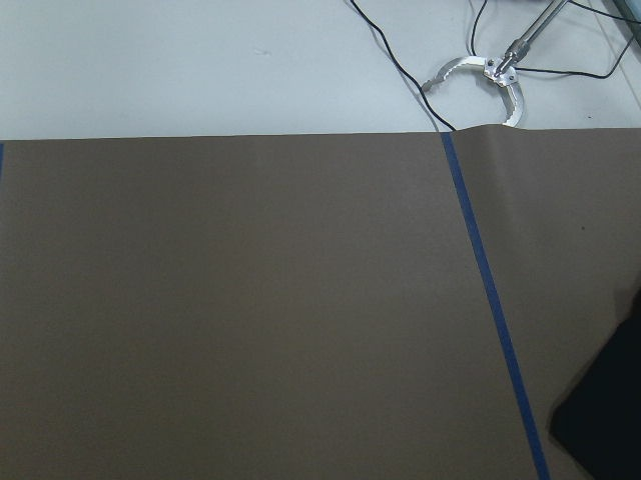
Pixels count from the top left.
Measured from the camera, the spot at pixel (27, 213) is 362 mm away.
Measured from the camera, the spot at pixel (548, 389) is 389 mm away.
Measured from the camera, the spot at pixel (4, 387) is 315 mm away.
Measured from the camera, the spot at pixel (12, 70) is 524 mm away.
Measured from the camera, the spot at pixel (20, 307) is 336 mm away.
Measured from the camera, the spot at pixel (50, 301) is 341 mm away.
